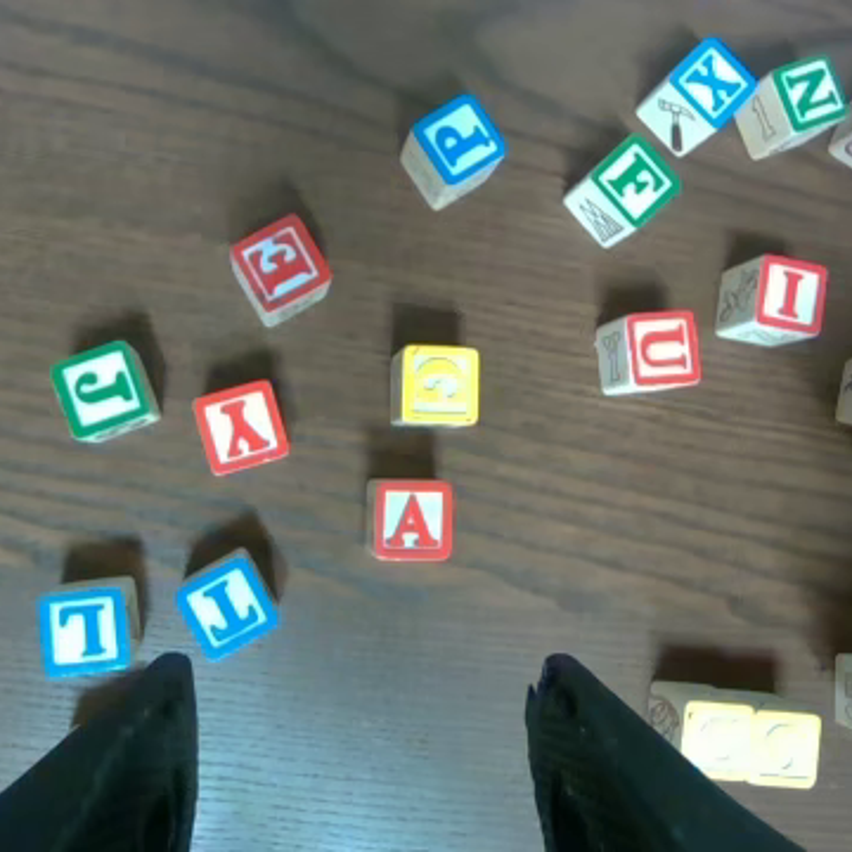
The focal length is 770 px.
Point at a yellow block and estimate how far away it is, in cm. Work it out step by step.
Location: (439, 368)
Endpoints: (398, 385), (479, 385)
Apparent span = 479 − 398 = 81 px
Actual span ≈ 3.2 cm
Distance = focal length × actual span ÷ apparent span = 770 × 3.2 ÷ 81 = 30.4 cm
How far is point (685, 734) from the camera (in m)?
0.31
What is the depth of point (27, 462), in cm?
31.0
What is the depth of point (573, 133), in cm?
34.5
